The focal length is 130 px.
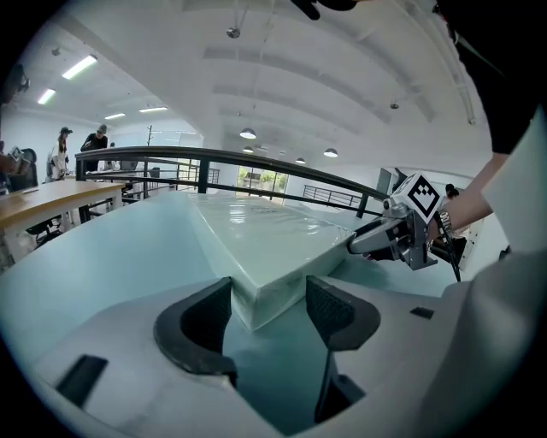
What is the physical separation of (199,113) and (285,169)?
4161 mm

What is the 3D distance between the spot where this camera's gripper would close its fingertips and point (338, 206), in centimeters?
115.0

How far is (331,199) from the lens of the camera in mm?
6304

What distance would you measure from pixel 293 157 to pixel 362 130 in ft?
11.763

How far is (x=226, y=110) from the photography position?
4.137 metres

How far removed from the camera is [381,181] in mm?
4208

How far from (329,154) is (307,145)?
2.268 m

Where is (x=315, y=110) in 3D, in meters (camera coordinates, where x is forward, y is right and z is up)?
(3.655, 1.477, 3.714)

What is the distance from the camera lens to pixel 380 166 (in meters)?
3.797

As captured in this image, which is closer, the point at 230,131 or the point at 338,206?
the point at 338,206

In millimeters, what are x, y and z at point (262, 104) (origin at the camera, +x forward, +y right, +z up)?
(3689, -377, 3934)

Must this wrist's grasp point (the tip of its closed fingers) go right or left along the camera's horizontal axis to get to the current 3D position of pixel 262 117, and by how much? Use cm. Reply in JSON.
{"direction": "left", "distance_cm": 44.9}

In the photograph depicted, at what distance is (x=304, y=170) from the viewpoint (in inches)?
35.79

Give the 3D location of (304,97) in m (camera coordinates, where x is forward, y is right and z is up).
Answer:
(3.119, 0.968, 3.703)

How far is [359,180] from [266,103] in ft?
15.715

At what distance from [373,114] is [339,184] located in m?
4.370

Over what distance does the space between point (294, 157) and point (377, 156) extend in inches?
157.22

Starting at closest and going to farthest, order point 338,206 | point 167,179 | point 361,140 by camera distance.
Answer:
point 167,179, point 338,206, point 361,140

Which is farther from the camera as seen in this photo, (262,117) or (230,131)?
(230,131)

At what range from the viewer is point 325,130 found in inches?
188.40

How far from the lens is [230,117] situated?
4649 millimetres

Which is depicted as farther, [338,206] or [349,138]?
[349,138]

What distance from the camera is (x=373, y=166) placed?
4156 millimetres

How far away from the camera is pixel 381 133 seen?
11.258ft

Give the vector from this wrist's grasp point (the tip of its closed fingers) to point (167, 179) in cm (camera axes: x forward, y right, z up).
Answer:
(61.5, -73.4, 31.2)

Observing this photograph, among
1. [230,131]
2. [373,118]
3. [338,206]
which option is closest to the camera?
[338,206]
